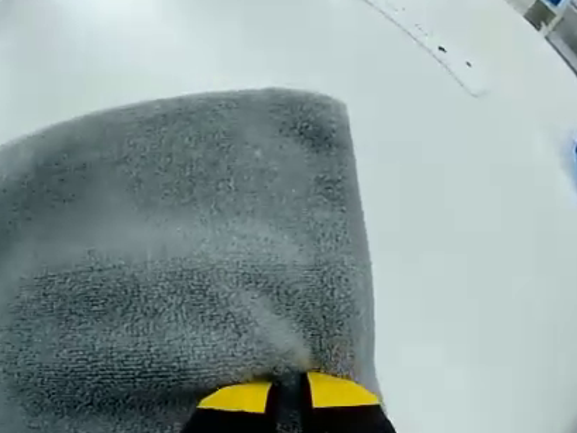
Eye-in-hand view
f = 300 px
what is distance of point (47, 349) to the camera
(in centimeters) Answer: Point (47, 349) sits 9.0 centimeters from the camera.
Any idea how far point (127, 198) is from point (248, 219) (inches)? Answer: The Euclidean distance from point (127, 198) to point (248, 219) measures 2.2 inches.
